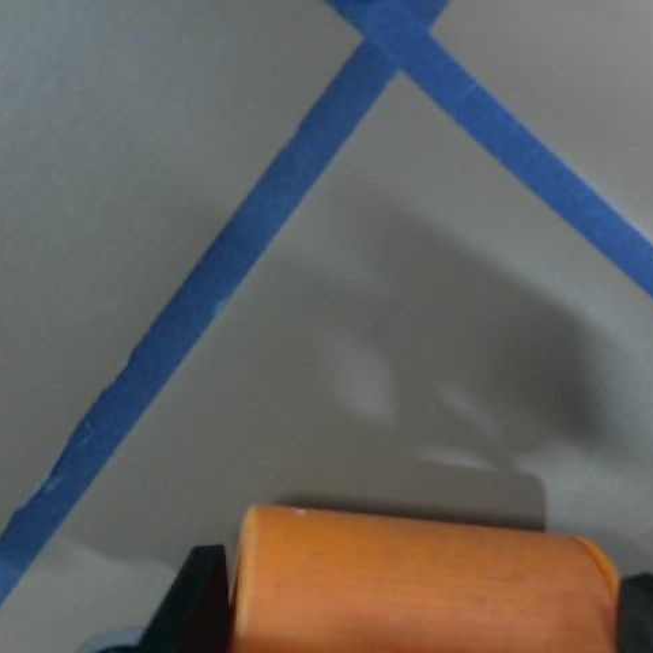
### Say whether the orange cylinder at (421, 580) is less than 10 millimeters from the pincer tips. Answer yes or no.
no

